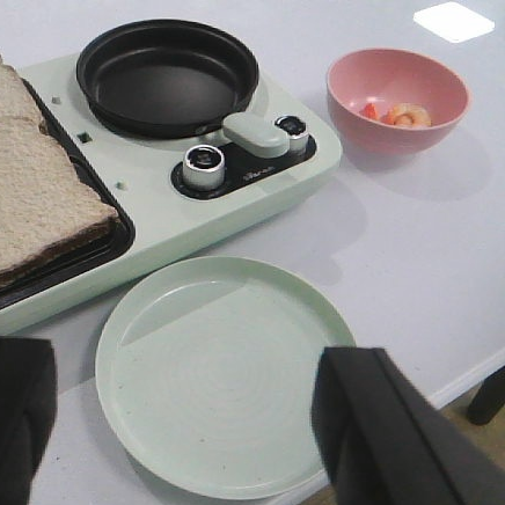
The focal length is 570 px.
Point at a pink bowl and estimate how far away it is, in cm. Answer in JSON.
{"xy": [383, 78], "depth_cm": 59.5}
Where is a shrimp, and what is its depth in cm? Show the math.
Position in the image: (407, 115)
Edges: (386, 115), (429, 115)
Size in pixels = 429 - 386 = 43 px
Physical size: about 4.3 cm
Distance from the camera = focal length * physical size / size in pixels = 570 * 4.3 / 43 = 57.0 cm
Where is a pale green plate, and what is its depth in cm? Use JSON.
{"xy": [209, 350], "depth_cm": 41.4}
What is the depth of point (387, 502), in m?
0.07
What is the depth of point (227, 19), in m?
0.73
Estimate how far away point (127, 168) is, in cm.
45.8
